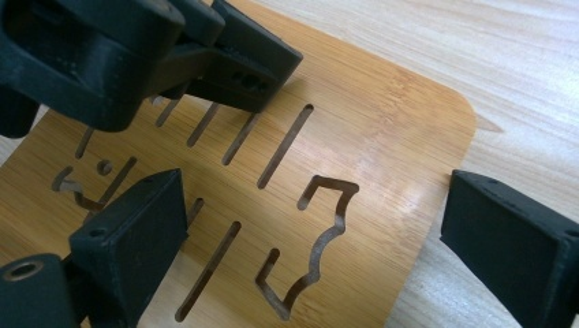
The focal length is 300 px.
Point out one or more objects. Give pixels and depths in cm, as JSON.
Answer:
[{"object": "table", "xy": [519, 62], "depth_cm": 14.6}, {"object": "board", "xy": [368, 137], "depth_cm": 9.2}]

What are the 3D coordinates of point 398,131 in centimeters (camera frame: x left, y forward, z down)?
(-3.4, 9.1, -1.0)

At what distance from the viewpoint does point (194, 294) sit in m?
0.084

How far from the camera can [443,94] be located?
94 mm

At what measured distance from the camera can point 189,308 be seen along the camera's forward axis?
0.273 ft

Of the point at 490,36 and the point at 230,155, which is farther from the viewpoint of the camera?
the point at 490,36

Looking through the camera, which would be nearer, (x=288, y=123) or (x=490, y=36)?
(x=288, y=123)

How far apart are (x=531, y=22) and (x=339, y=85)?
134mm

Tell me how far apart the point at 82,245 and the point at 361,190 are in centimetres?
6.8

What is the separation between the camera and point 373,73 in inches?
3.84

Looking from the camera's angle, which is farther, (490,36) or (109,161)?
(490,36)

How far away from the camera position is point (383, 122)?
0.092m

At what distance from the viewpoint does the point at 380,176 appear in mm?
88

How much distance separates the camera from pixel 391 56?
15.1cm

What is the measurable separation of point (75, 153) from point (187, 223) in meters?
0.050

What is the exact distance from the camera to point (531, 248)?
0.060 m

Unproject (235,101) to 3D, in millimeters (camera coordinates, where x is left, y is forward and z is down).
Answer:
(16, 88, -18)

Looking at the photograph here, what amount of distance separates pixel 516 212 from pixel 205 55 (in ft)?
0.247
